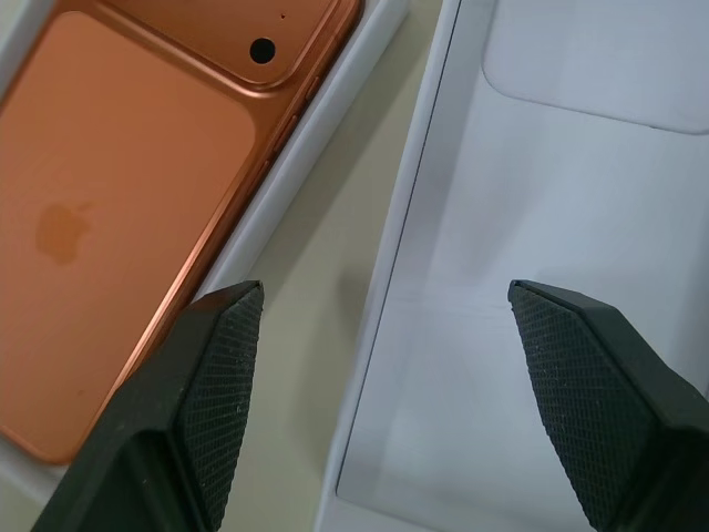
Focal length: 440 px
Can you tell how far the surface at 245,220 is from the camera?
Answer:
11.8 centimetres from the camera.
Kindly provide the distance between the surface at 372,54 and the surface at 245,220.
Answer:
I'd say 6.2 centimetres.
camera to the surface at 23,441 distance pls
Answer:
It's 11.4 centimetres away.
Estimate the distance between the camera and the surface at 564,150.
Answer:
Somewhere near 12.6 centimetres.
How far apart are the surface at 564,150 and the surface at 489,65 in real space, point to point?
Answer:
About 3.4 centimetres.
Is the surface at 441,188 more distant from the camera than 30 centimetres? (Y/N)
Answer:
N
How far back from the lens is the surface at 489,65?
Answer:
Depth: 13.0 centimetres.
